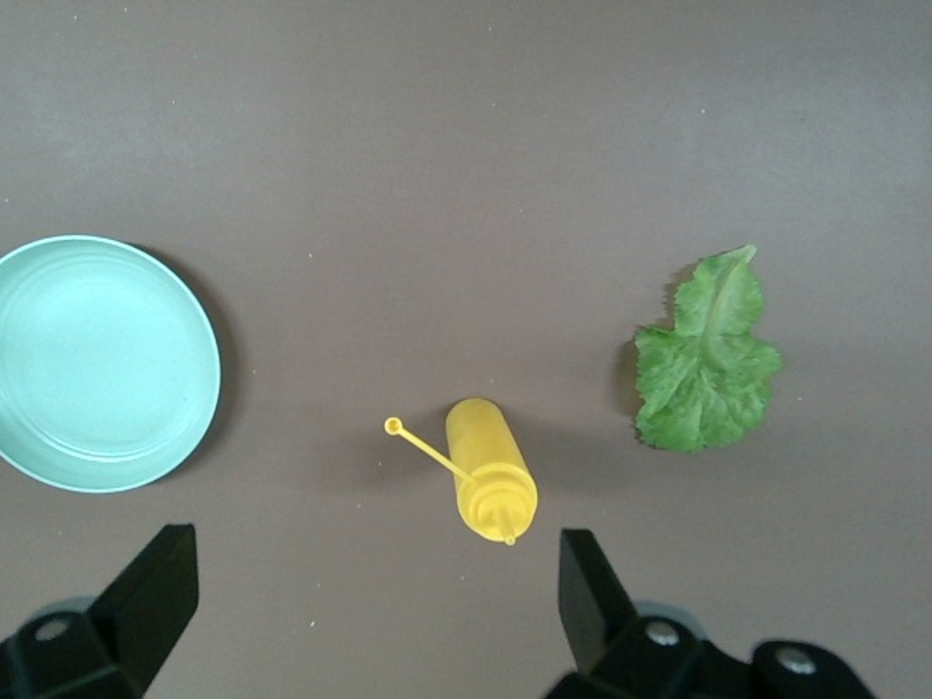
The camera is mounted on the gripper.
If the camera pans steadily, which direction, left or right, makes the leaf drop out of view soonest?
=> left
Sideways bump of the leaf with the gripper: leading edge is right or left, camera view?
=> right
